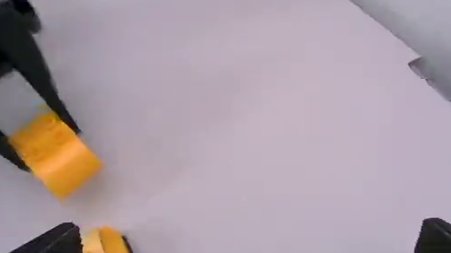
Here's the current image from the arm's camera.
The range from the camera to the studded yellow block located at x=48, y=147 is 21.7 centimeters.
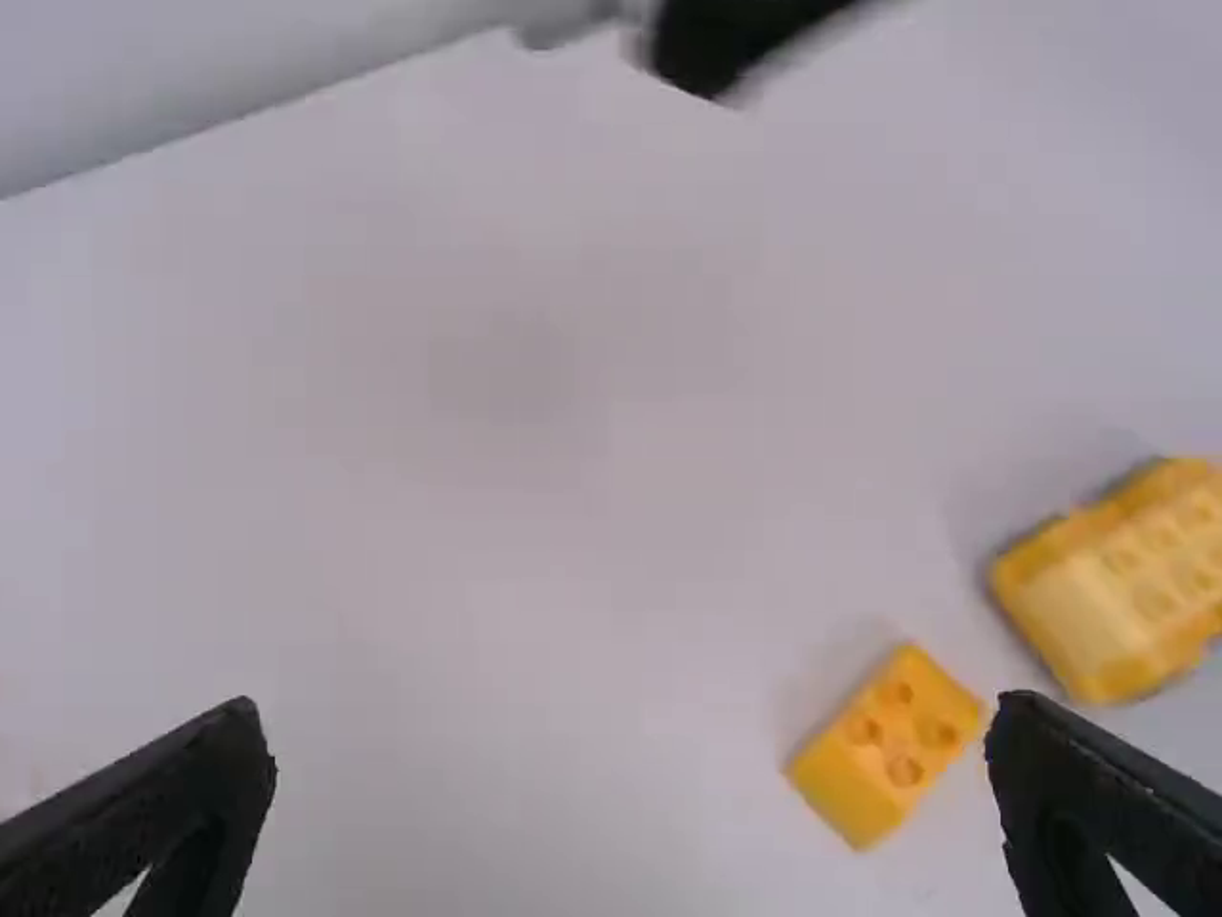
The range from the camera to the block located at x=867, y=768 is 22.2 centimeters.
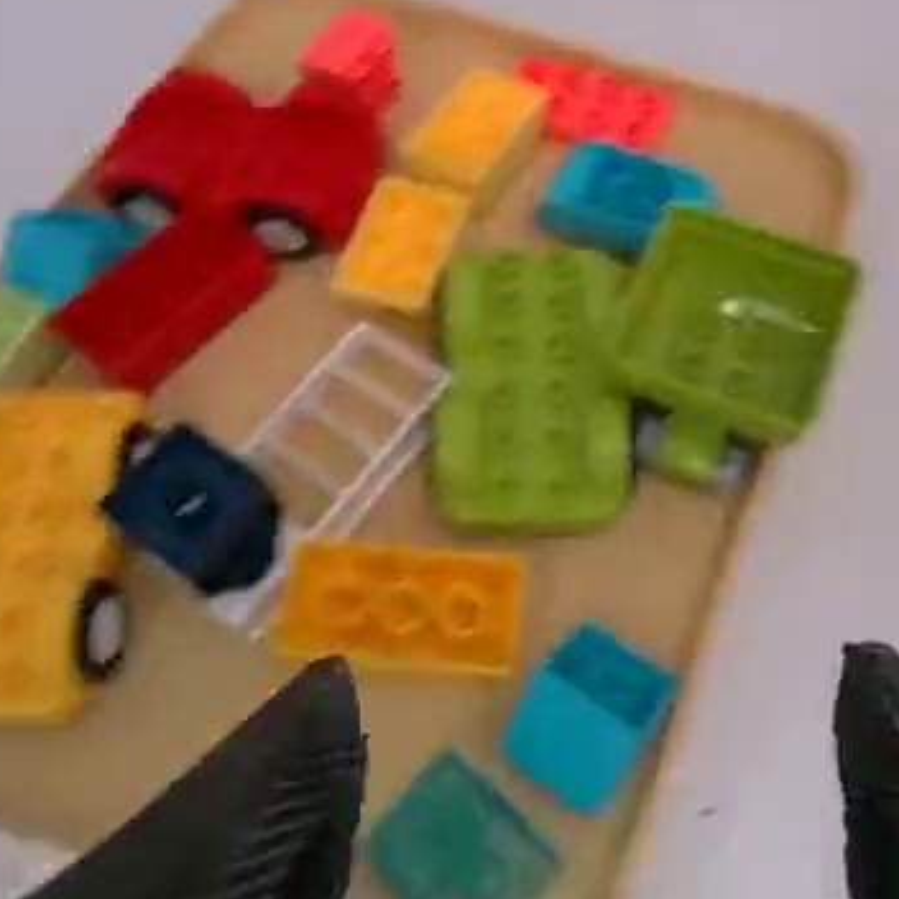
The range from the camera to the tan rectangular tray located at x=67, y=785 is 26.5 centimeters.
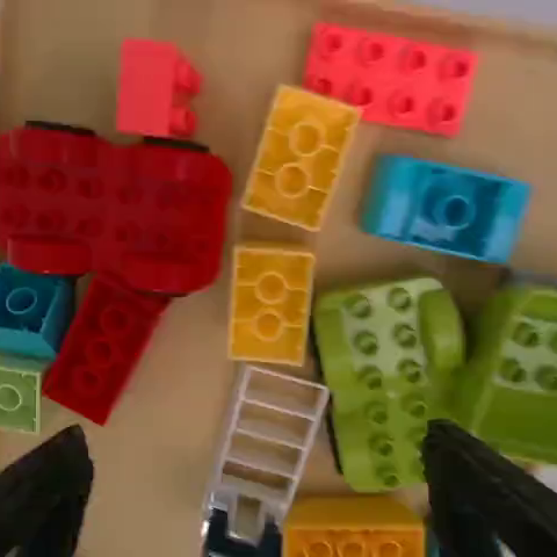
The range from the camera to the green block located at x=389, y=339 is 18.9 centimeters.
